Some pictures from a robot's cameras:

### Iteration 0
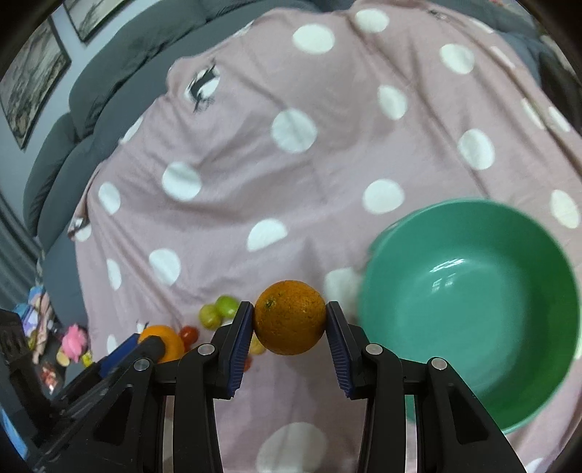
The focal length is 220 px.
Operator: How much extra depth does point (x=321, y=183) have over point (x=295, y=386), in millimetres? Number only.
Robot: 150
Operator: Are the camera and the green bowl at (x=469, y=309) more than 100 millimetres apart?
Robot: yes
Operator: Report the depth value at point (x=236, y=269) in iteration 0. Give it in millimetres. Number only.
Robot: 333

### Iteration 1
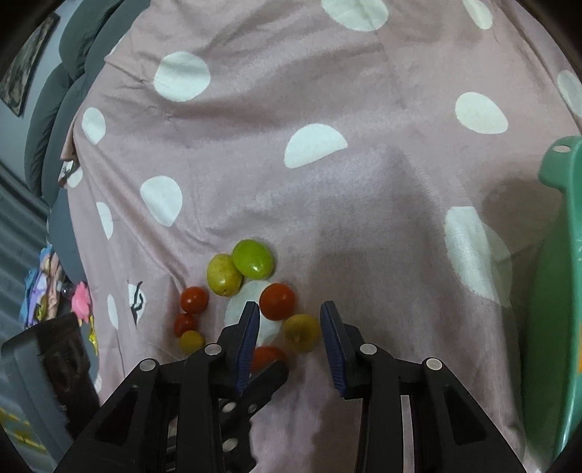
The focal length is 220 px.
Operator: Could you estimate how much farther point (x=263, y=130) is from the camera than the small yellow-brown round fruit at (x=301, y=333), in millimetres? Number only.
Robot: 88
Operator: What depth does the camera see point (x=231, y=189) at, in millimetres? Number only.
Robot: 228
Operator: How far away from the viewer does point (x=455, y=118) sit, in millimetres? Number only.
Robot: 161
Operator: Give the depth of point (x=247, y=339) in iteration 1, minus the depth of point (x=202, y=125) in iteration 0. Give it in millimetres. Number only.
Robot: -205
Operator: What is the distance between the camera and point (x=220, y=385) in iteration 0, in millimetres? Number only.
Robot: 63

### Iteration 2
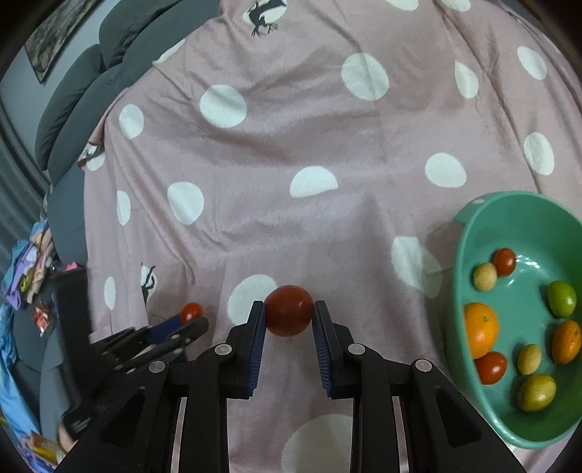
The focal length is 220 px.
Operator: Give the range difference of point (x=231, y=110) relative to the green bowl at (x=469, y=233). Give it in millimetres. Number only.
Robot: 138
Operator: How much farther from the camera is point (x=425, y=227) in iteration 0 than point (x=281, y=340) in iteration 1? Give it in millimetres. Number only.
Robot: 26
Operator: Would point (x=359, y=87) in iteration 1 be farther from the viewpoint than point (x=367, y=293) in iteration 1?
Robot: yes
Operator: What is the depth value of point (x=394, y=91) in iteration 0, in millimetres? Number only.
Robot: 299
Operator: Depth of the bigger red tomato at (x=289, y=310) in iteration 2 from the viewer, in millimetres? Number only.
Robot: 118
